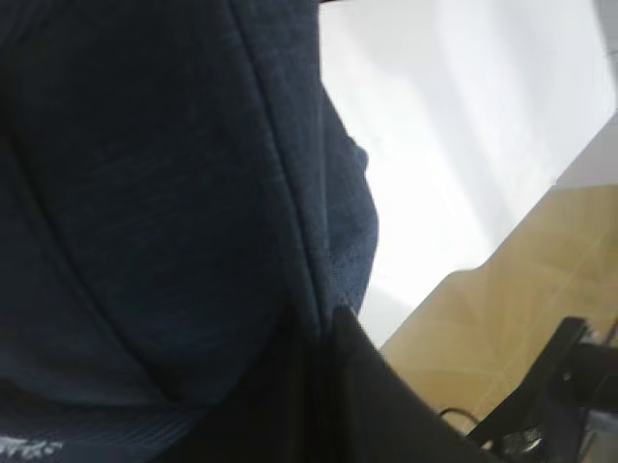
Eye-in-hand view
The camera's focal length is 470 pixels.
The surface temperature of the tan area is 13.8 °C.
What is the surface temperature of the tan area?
13.8 °C
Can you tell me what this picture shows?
A blurry close-up shows dark blue fabric beside a plain white area and a tan surface, with black gripper parts at the bottom.
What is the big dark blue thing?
It looks like a piece of cloth or a garment.
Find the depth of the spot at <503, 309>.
1.808 meters
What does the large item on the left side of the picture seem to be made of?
It seems to be made of soft fabric.
